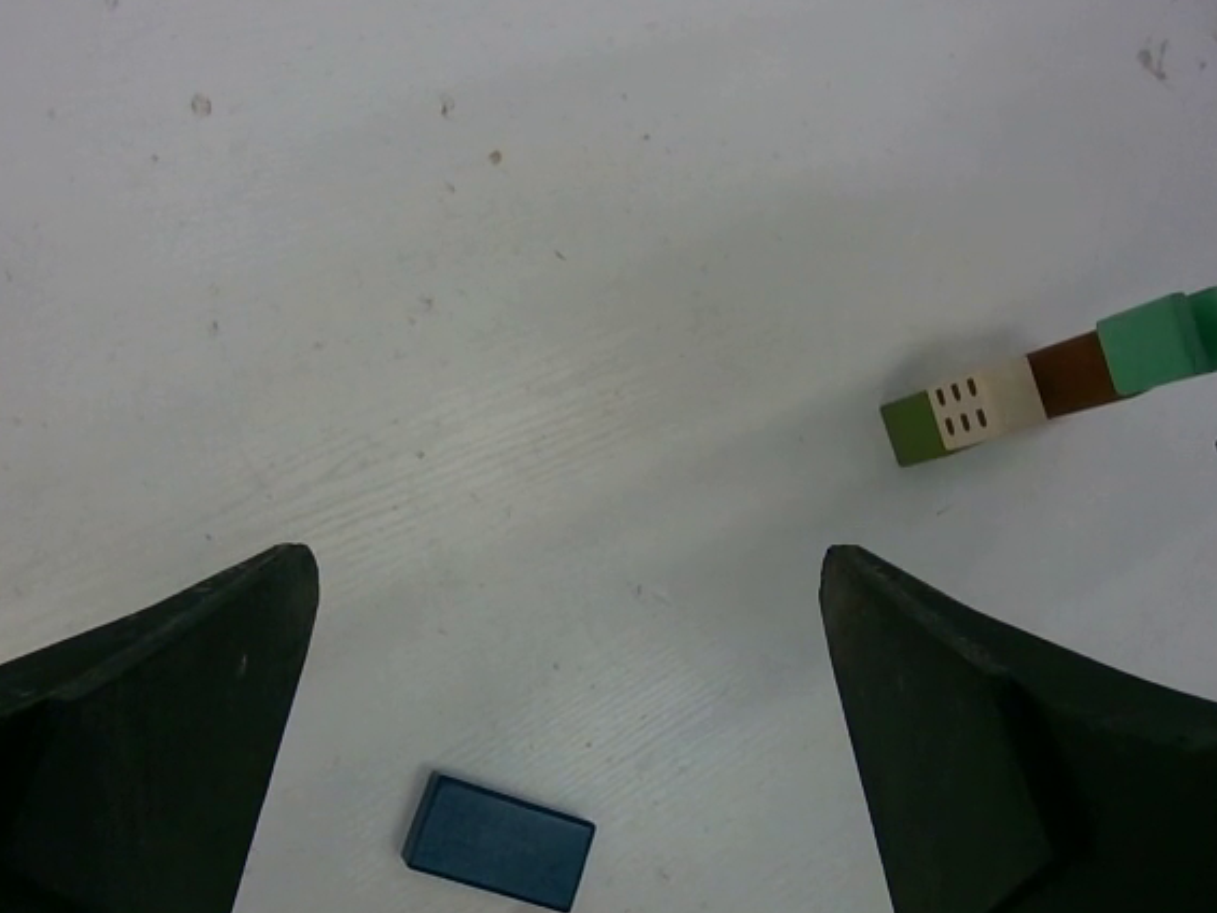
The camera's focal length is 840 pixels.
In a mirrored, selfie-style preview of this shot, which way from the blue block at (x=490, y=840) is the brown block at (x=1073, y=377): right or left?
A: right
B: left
B

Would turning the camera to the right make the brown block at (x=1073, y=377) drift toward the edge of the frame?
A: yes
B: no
B

